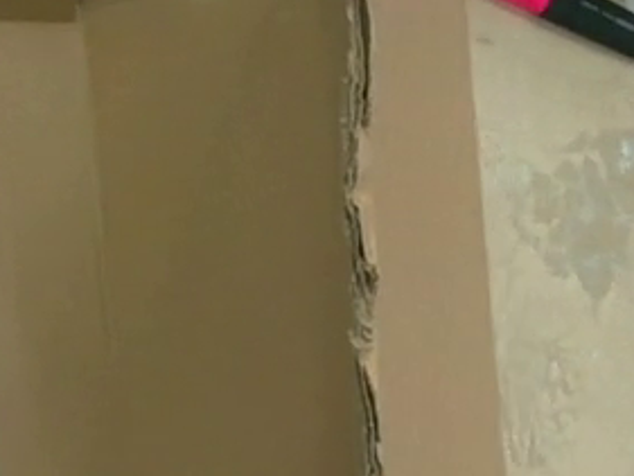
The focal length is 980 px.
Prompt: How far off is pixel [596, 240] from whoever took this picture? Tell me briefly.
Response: Close to 21.9 in.

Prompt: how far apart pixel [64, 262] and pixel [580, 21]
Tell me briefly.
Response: 12.5 in

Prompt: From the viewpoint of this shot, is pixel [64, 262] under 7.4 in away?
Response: Nope

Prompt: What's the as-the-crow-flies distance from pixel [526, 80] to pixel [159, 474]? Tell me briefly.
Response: Roughly 11.9 in in a straight line.

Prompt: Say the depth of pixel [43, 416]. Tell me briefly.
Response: Roughly 17.4 in from the viewpoint.

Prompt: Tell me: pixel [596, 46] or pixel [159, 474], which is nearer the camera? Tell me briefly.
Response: It's pixel [159, 474].

